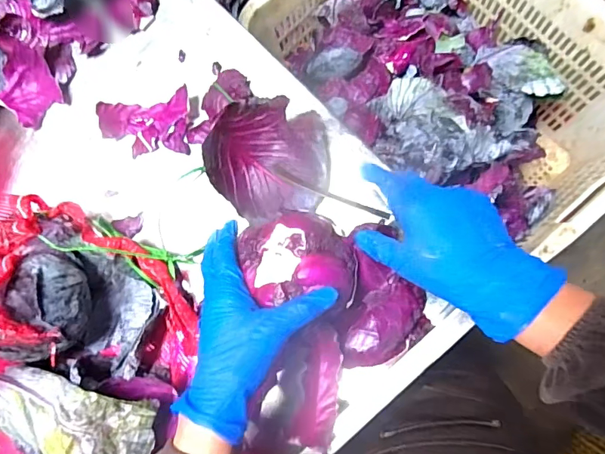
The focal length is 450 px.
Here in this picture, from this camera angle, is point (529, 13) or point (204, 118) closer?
point (204, 118)

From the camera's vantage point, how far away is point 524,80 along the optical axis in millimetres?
766

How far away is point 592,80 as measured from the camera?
0.769 metres

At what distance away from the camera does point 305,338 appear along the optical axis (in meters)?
0.486

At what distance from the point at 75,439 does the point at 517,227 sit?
0.698m

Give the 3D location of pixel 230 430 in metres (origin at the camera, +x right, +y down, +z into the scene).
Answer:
(-0.054, 0.150, 0.327)

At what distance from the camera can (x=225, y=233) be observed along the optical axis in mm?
407

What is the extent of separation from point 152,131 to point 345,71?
0.371 meters

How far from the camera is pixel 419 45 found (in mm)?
752

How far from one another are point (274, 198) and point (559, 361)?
1.034 feet

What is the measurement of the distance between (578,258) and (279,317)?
3.565 ft

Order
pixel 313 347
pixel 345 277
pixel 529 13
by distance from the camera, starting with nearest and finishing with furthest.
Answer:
pixel 345 277
pixel 313 347
pixel 529 13

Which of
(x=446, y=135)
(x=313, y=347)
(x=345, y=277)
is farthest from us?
(x=446, y=135)

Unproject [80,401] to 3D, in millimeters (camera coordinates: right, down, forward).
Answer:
(-214, 168, 422)

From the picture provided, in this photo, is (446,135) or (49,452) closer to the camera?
(49,452)

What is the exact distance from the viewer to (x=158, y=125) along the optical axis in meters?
0.538

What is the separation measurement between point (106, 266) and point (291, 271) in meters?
0.269

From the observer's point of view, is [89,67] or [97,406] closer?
[97,406]

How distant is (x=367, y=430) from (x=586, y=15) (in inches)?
26.82

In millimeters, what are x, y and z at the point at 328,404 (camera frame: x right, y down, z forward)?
(25, 177, 444)

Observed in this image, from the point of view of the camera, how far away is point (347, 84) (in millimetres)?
775

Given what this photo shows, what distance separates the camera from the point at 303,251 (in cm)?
38.2

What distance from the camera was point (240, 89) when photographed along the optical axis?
517 millimetres
